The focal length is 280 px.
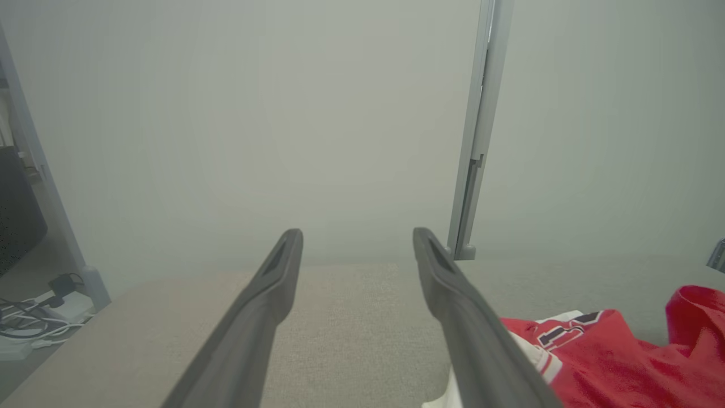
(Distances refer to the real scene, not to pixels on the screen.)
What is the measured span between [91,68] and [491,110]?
88.6 centimetres

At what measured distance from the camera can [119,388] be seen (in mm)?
264

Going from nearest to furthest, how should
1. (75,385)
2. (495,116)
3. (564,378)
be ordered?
(564,378) → (75,385) → (495,116)

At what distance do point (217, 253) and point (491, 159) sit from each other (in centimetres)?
76.3

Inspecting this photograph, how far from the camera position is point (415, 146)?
0.68m

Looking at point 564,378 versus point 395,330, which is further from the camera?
point 395,330

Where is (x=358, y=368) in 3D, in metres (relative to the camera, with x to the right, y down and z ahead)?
(-0.004, 0.155, 0.282)

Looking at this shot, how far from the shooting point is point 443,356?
29.5 centimetres

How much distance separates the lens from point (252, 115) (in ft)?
2.02

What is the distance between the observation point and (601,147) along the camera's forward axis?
732mm

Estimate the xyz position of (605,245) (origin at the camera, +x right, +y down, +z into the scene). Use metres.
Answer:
(0.775, 0.092, 0.860)

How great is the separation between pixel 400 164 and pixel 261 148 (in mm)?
337

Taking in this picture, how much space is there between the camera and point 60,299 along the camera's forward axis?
0.91 meters

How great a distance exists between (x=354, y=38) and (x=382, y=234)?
0.47 meters

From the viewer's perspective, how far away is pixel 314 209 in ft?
2.35

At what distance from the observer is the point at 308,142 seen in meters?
0.65

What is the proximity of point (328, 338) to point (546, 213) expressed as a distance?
762mm

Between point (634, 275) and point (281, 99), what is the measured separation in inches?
29.57

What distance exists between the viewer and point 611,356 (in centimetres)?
22.6

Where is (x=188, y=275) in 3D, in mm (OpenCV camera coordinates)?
(-469, 161, 742)

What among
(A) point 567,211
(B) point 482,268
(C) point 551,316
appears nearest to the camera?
(C) point 551,316

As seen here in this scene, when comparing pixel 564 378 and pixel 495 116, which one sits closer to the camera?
pixel 564 378

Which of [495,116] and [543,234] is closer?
[495,116]
